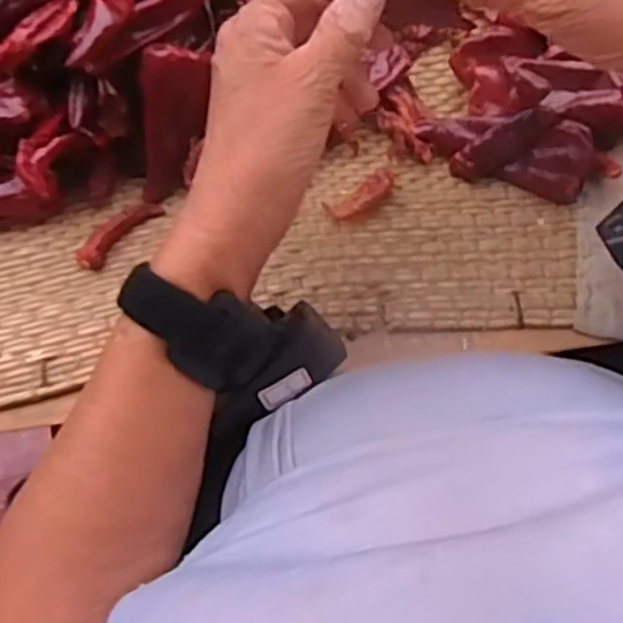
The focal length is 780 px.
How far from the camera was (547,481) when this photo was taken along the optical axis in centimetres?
27.4

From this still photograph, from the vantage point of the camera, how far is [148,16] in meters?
0.41

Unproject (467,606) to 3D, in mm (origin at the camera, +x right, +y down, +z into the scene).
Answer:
(46, 83, 237)

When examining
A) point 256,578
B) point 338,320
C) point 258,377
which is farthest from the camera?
point 338,320

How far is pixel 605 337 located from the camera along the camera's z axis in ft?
1.32

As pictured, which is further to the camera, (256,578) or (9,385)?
(9,385)

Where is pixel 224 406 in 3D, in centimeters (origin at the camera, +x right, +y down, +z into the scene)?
(-3.8, 4.0, 36.3)

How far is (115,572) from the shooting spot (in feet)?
1.04

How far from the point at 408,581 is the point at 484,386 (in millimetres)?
133

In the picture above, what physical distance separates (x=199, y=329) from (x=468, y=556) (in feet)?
0.43

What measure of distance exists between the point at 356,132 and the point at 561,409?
0.21m

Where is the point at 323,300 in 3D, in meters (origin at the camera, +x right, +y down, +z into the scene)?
(0.007, -0.007, 0.412)

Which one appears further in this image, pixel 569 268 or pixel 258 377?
pixel 569 268

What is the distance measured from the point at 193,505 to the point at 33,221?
19.3 cm

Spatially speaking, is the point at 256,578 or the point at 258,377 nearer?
the point at 256,578

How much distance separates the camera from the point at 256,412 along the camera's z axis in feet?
1.21

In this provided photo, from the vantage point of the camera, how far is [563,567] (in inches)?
9.61

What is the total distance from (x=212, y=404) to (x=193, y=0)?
216mm

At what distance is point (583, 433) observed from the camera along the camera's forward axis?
0.967ft

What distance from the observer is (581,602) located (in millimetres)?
234

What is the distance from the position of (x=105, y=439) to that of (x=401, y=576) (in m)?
0.13

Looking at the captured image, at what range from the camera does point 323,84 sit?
31.1 centimetres

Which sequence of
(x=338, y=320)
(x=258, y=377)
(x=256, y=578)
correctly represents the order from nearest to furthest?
(x=256, y=578), (x=258, y=377), (x=338, y=320)
